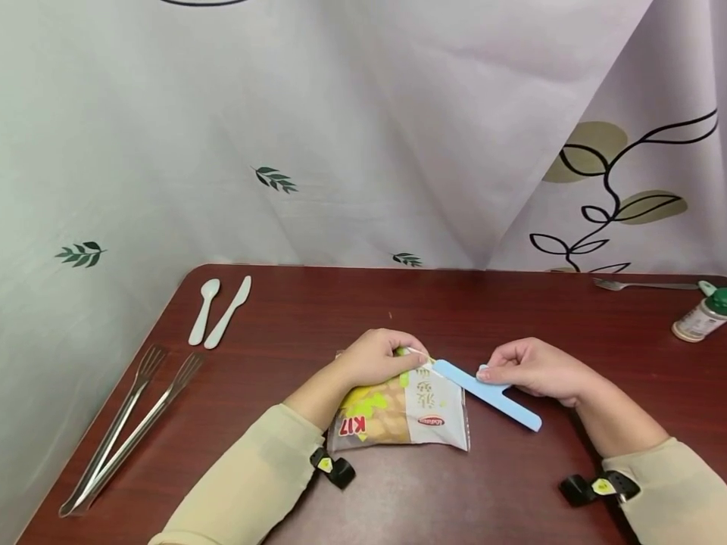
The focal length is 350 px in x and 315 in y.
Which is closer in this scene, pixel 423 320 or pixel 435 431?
pixel 435 431

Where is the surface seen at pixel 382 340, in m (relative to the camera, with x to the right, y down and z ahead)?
(0.026, 0.104, 0.481)

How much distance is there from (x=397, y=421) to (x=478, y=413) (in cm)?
10.9

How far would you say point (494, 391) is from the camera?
18.09 inches

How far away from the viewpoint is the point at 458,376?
0.479 metres

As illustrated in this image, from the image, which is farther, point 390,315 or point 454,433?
point 390,315

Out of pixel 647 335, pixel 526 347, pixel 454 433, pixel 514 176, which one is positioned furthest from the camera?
pixel 647 335

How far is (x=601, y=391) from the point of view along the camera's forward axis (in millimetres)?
397

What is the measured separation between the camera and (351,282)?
66.0 cm

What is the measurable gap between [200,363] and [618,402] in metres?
0.563

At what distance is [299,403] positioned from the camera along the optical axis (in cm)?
42.4

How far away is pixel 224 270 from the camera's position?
69.3 centimetres

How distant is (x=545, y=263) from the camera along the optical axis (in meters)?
0.616

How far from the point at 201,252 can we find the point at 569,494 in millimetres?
694

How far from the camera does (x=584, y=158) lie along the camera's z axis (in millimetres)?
442

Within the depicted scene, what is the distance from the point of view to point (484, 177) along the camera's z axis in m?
0.358

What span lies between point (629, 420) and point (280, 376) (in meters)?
0.432

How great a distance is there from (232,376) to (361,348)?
0.217 metres

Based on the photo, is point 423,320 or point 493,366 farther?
point 423,320

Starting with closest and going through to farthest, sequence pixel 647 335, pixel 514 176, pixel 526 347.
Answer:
pixel 514 176 < pixel 526 347 < pixel 647 335

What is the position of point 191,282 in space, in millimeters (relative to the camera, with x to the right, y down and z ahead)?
(-334, 22, 672)

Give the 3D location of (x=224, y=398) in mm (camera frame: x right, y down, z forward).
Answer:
(-204, 205, 508)

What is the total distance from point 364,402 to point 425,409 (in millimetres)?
79
